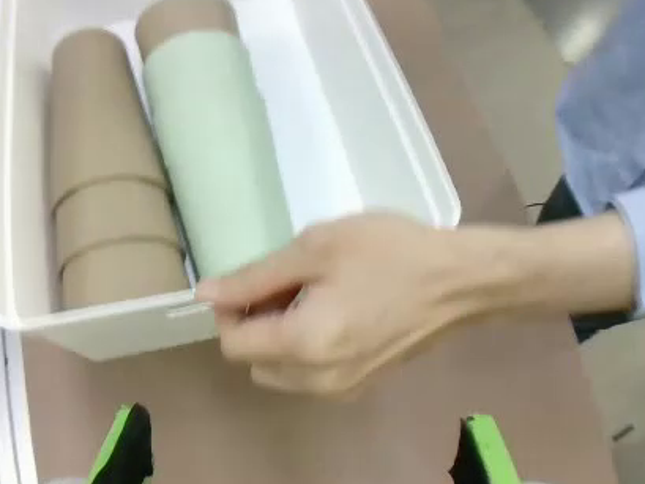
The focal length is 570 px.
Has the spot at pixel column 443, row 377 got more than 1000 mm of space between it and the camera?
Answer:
no
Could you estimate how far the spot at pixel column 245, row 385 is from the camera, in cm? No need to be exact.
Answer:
54
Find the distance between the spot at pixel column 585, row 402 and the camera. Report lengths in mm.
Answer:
574
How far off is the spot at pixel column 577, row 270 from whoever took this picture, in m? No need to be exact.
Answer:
0.26
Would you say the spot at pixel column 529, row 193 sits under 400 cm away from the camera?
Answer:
yes
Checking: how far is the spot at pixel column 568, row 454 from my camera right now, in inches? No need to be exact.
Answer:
22
